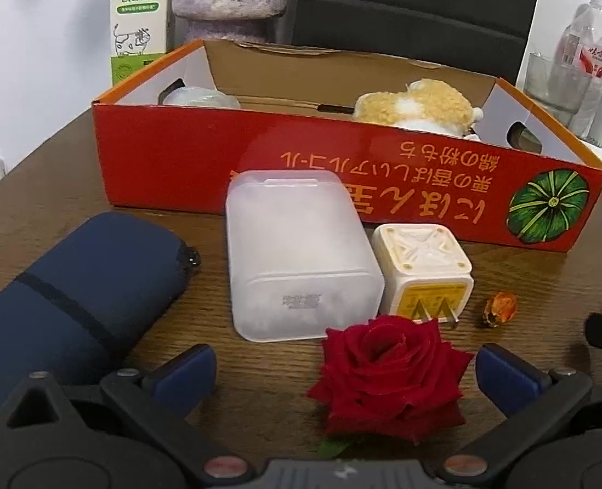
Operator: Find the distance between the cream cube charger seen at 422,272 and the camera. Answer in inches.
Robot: 6.8 in
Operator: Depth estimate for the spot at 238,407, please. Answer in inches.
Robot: 5.9 in
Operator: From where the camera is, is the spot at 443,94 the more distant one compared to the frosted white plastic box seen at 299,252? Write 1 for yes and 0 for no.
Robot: 1
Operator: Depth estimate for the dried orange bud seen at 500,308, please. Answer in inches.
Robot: 7.2 in
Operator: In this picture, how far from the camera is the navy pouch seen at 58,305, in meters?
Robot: 0.143 m
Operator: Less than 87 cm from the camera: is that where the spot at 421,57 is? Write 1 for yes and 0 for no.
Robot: 1
